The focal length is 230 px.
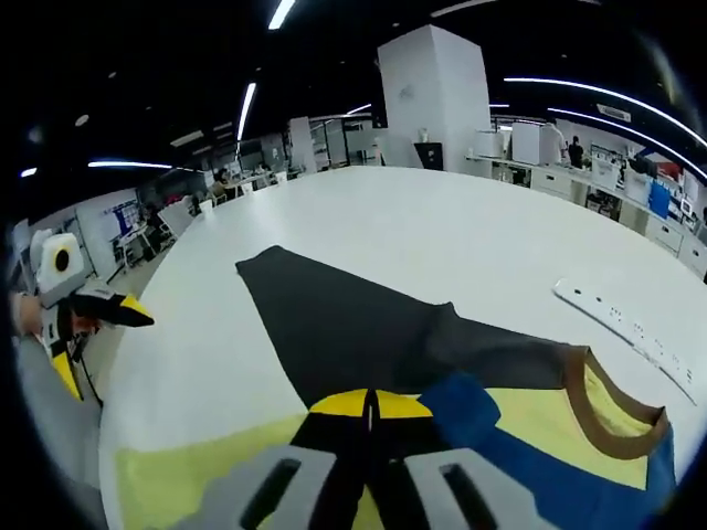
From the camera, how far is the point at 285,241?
413 mm

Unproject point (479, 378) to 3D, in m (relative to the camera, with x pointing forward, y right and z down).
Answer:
(0.141, 0.081, 0.070)

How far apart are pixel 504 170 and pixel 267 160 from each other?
5250 millimetres

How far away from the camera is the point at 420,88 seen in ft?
6.290

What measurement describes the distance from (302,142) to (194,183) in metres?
3.107

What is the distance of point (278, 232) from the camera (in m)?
0.464

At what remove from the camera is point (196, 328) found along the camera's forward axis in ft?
0.735

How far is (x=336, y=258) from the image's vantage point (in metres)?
0.327

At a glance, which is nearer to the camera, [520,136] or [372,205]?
[372,205]

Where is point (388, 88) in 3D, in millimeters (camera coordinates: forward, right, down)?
(2254, 284, -2477)

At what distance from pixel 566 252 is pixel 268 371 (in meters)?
0.439

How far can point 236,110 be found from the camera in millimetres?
3596

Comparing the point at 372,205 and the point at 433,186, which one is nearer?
the point at 372,205

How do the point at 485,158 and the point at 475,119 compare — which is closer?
the point at 485,158

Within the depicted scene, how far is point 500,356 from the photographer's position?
15.4 cm

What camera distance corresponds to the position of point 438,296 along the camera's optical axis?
232 mm

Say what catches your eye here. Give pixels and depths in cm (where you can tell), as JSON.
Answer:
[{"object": "white power strip", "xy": [624, 340]}, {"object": "brown collar", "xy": [605, 411]}, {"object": "white pillar", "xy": [433, 105], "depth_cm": 192.3}]

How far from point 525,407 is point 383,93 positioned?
11.204 feet
